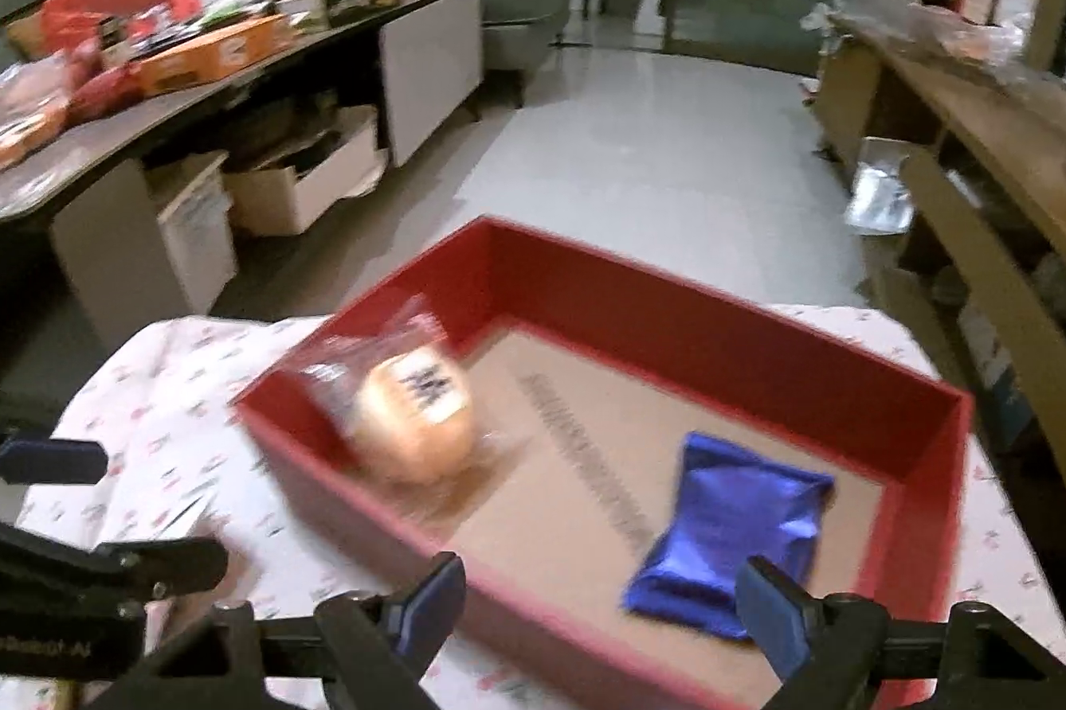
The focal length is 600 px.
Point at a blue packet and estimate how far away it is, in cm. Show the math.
Pixel: (726, 536)
Edges: (669, 523), (810, 571)
Span in the image = √((810 - 669)² + (571 - 523)²) = 149 px
Actual span ≈ 6.4 cm
Depth = focal length · actual span / span in the image = 600 · 6.4 / 149 = 25.8 cm
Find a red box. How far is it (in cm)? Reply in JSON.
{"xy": [924, 505], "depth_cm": 23.4}
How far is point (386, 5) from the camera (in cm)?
68.4
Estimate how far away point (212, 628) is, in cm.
7.3
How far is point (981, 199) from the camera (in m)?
0.50
